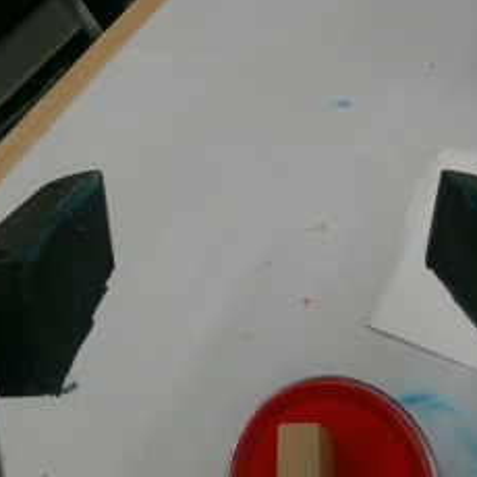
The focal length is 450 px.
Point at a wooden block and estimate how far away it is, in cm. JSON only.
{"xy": [303, 438], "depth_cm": 15.2}
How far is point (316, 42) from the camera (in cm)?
33.9
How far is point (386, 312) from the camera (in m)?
0.204
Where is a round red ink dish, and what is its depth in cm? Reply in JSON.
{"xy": [380, 444], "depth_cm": 16.4}
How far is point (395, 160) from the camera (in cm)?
25.0
